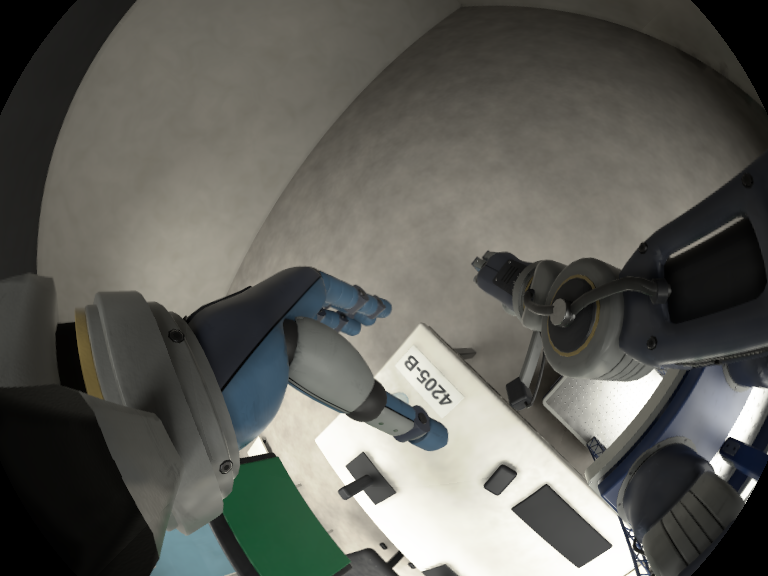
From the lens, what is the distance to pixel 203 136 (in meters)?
2.041

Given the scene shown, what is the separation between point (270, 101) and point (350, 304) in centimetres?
339.6

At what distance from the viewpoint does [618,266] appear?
1.036 meters

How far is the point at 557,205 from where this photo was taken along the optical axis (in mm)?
1313

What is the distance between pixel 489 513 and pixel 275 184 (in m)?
3.790

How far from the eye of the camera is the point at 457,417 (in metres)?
0.731

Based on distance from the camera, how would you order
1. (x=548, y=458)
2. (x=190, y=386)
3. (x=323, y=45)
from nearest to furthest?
1. (x=190, y=386)
2. (x=548, y=458)
3. (x=323, y=45)

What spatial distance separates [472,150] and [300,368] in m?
2.132

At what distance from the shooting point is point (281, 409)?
2.272 meters

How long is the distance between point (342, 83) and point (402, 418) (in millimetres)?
3828

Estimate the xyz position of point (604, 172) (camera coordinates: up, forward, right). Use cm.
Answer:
(78.4, 113.1, 149.6)

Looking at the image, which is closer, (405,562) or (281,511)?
(281,511)

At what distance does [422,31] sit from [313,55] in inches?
75.76

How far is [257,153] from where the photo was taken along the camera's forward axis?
2.626 m

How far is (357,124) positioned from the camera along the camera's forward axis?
2650mm

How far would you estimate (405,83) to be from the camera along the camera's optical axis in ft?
7.866

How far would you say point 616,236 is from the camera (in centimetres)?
106.1

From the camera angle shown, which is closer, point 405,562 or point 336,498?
point 405,562

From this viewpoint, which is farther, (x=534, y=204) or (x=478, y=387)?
(x=534, y=204)

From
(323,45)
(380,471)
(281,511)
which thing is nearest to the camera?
(281,511)

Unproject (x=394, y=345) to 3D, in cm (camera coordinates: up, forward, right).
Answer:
(-40.4, 175.2, 7.4)

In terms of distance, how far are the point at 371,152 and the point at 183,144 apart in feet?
7.298

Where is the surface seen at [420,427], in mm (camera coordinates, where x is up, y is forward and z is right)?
(-60, 97, 16)
